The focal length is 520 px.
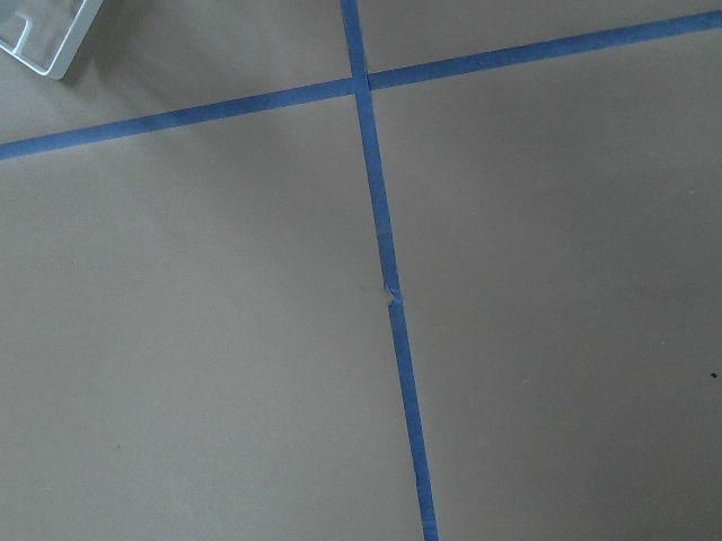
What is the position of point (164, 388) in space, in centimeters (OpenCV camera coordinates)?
(-13.7, 8.0, 36.6)

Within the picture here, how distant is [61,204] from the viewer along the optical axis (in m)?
0.349

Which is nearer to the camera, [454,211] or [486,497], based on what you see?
[454,211]

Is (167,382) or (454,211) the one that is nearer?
(454,211)

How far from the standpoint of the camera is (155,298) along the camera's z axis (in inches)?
13.97

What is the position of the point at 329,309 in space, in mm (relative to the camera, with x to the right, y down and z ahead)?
(-21, 24, 346)

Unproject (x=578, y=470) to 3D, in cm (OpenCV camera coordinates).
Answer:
(14.5, 13.2, 35.0)

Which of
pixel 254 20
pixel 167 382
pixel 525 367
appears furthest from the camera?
pixel 167 382

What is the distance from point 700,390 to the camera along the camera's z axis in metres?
0.334

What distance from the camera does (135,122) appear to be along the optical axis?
1.102ft

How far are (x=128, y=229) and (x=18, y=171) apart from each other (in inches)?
3.26

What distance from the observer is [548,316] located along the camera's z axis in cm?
33.4

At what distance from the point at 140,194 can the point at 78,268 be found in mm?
69

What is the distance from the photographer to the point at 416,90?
31.8 centimetres

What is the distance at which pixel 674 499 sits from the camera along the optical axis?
34.8 centimetres

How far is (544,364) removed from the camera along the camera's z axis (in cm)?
34.0

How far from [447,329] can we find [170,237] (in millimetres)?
192

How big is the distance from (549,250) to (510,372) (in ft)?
0.272

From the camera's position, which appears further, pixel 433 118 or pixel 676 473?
pixel 676 473

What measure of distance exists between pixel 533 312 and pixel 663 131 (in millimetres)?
132

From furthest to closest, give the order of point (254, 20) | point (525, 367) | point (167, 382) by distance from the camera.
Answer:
point (167, 382) → point (525, 367) → point (254, 20)

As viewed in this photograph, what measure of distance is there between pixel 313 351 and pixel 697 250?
0.249 m

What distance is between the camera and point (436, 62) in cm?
31.5
